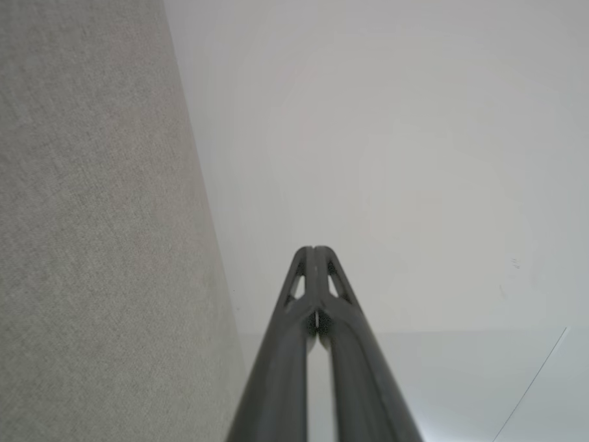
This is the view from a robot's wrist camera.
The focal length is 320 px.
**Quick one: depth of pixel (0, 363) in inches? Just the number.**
5.7

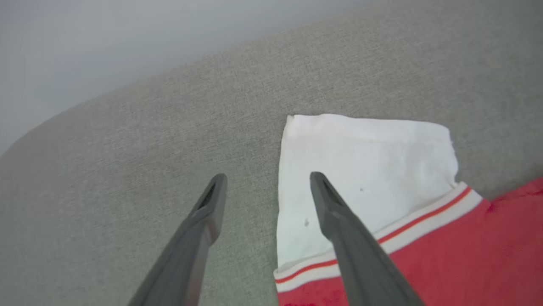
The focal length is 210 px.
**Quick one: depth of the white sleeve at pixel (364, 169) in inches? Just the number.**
7.1

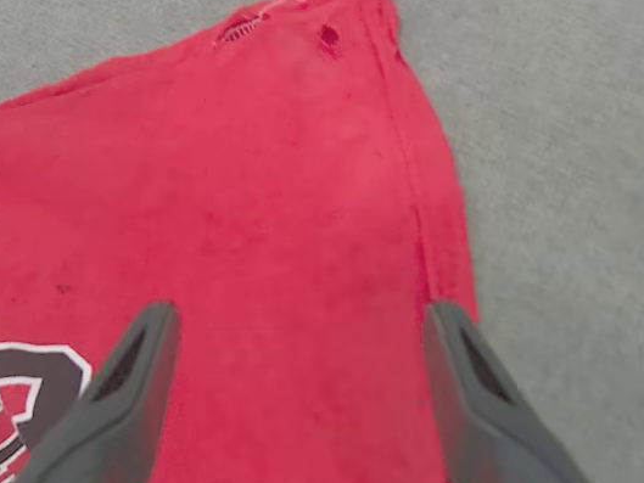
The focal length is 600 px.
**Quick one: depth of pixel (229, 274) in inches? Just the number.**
9.0

